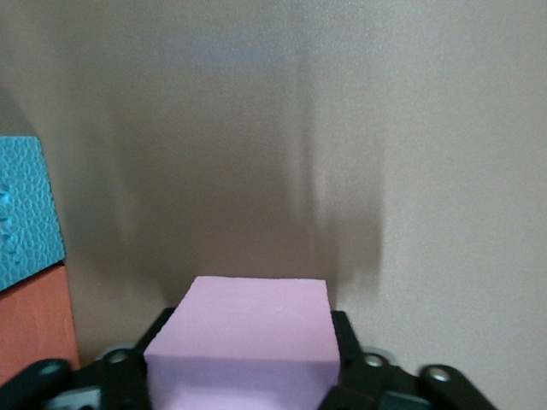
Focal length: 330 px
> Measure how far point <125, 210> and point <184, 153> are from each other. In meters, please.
About 0.040m, straight-line.
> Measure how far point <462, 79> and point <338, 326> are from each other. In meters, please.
About 0.115m, straight-line.
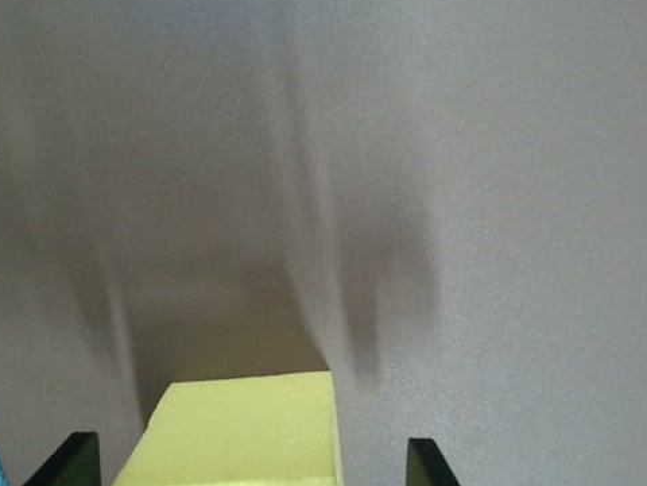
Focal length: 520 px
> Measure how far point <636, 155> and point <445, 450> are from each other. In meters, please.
About 0.118m, straight-line.
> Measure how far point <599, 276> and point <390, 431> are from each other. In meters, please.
About 0.089m, straight-line.
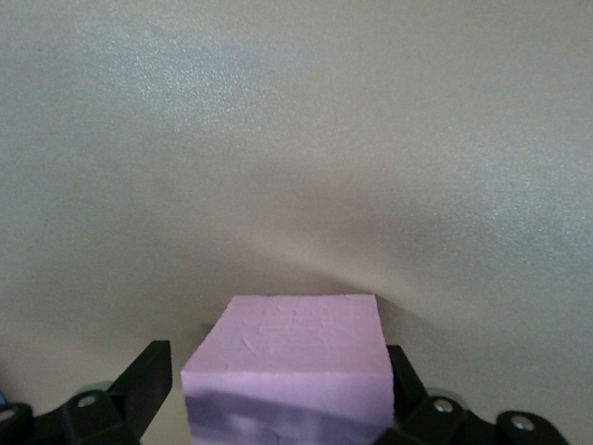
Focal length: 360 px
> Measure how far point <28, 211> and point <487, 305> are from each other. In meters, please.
About 0.215m, straight-line.
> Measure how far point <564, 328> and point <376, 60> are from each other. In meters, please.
About 0.139m, straight-line.
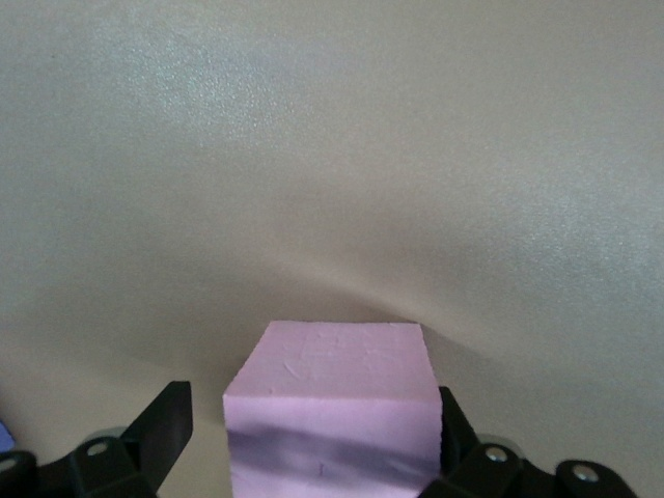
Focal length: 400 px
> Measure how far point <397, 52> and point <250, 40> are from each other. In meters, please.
About 0.056m, straight-line.
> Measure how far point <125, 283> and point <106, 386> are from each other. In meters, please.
About 0.053m, straight-line.
